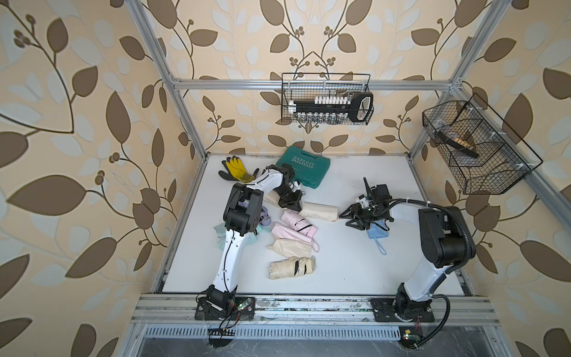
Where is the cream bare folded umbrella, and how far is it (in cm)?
(293, 266), 80.5 cm
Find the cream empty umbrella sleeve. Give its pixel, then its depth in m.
(291, 246), 0.882 m
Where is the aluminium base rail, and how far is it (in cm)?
(315, 309), 76.3 cm
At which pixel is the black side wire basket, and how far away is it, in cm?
(484, 156), 74.5 cm
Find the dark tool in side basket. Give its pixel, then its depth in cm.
(454, 145), 75.5 cm
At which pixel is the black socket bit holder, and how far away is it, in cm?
(359, 106), 85.2 cm
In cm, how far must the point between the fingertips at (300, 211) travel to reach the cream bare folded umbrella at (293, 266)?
26.8
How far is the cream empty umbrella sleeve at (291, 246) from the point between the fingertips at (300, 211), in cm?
18.0
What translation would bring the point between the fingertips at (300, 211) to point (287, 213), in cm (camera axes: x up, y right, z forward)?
-0.2, -6.0, -6.1
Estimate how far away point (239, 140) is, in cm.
119.4
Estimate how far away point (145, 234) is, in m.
0.808
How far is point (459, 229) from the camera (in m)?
0.510
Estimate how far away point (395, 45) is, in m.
0.834
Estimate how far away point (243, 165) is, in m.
1.178
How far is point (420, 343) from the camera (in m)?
0.695
